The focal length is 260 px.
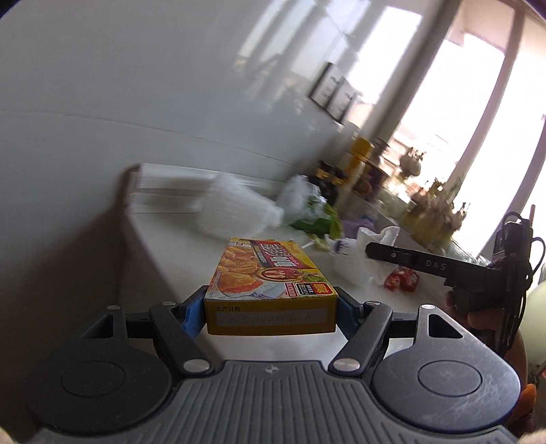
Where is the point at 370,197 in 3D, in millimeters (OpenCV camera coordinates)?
(254, -85, 622)

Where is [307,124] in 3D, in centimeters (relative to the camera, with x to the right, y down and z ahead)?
(6.7, -20.6, 45.7)

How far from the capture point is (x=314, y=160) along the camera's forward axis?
551mm

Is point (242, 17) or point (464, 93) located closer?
point (242, 17)

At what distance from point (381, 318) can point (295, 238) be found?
1.098 feet

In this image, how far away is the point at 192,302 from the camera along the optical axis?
0.333 feet

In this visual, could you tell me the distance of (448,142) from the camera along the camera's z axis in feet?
1.864

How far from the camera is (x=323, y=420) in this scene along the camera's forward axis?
41 millimetres

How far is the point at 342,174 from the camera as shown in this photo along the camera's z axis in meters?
0.521

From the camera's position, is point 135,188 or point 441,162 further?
point 441,162

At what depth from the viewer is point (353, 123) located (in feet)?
1.849

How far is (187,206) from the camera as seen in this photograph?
0.333 m

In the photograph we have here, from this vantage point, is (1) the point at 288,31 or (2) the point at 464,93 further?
(2) the point at 464,93

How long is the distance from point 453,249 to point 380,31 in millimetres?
562

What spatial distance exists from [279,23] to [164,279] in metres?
0.368

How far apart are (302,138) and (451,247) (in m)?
0.458

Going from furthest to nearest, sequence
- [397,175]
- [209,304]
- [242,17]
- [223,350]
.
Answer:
[397,175] → [242,17] → [223,350] → [209,304]

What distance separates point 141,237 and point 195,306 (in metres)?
0.172

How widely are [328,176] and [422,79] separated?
506 mm

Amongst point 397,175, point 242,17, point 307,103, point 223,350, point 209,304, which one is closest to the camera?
point 209,304

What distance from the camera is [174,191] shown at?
307mm

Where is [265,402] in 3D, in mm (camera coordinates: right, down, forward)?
(-2, 39, 47)

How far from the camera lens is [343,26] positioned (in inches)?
13.48
